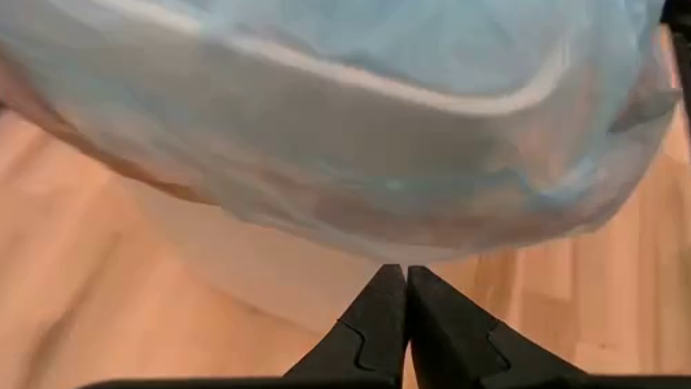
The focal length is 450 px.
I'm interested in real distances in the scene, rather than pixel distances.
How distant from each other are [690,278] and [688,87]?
0.285 m

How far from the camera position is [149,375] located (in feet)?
1.103

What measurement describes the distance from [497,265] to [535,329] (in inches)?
2.45

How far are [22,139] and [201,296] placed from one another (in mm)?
254

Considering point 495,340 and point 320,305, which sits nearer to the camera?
point 495,340

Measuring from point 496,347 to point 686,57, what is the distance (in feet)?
2.317

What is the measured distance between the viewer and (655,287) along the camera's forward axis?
15.39 inches

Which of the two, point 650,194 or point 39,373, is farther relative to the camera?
point 650,194

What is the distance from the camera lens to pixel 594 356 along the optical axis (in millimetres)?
355

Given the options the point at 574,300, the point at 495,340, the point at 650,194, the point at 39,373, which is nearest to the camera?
the point at 495,340

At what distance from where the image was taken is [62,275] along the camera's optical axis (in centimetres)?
37.5

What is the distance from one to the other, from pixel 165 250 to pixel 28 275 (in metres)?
0.108

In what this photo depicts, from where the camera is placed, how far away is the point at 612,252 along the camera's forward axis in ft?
1.344

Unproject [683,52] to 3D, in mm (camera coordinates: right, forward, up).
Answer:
(460, 584, 193)

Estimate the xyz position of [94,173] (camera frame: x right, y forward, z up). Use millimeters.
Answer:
(-238, 432, 19)

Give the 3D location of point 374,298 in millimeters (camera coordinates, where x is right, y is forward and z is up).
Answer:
(6, 84, -20)

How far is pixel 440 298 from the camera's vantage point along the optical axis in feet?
0.272

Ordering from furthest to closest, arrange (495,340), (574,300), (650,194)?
(650,194) > (574,300) > (495,340)

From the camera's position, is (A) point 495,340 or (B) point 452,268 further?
(B) point 452,268

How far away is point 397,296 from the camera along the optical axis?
0.276 ft

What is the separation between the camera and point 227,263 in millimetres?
383

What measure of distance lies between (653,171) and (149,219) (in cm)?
51.8

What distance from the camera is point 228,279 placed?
1.240 feet
